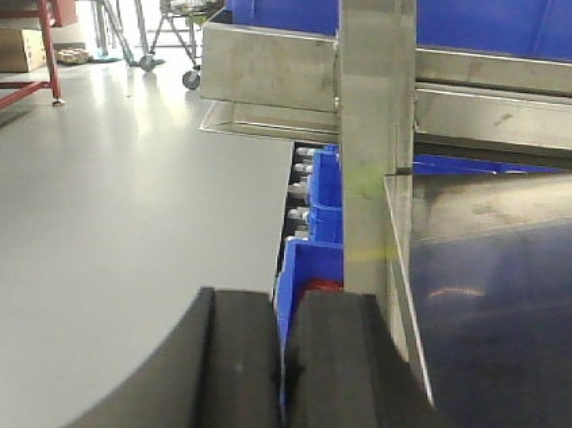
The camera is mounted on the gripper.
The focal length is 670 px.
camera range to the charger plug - not visible
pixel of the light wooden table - can't see any light wooden table
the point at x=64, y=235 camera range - 209.1 cm
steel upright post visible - yes
